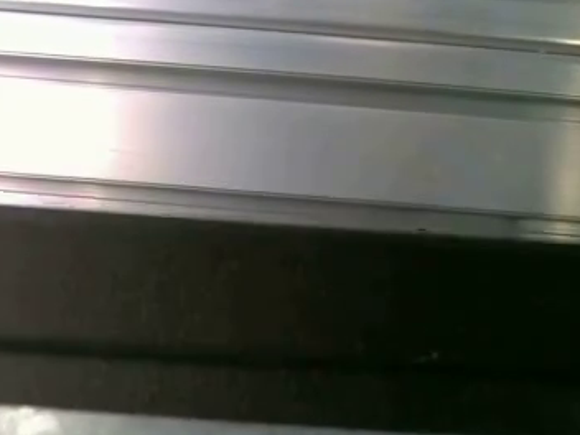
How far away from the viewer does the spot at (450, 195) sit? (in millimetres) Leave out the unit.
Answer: 215
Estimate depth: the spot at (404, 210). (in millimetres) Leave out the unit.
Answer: 216
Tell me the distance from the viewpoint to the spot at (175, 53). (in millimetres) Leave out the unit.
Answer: 217
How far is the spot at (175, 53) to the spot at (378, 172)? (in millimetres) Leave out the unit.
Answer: 77
